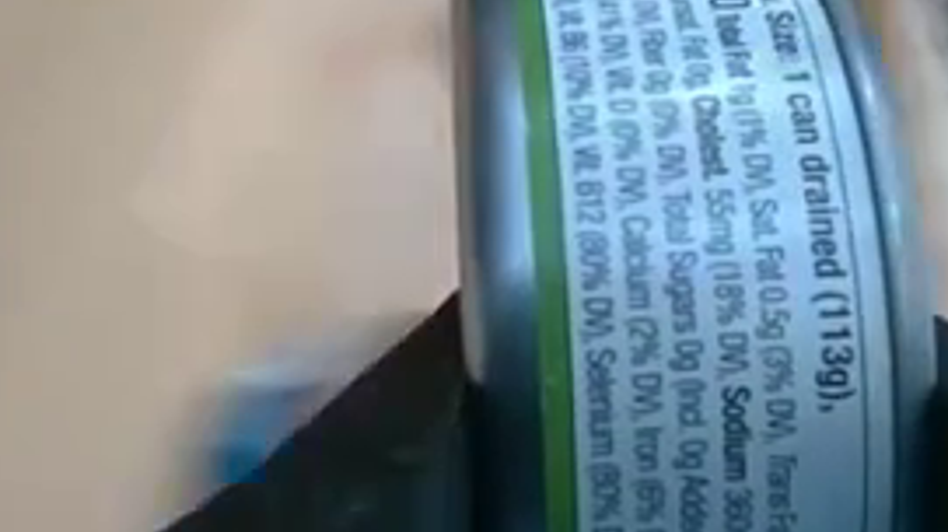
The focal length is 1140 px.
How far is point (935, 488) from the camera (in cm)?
8.1
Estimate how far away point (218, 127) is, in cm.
30.1
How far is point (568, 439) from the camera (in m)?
0.08
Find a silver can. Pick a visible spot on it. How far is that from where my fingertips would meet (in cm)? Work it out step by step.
Where the fingertips would meet: at (654, 350), depth: about 10.9 cm
Silver can: at (697, 306), depth: about 8.5 cm
Ahead = object depth - fingertip depth = 8.5 - 10.9 = -2.4 cm
Right of the fingertips: about 0.1 cm
Down from the fingertips: about -0.7 cm
Straight-line distance = sqrt(ahead^2 + right^2 + down^2) = sqrt((-2.4)^2 + 0.1^2 + (-0.7)^2) = 2.5 cm
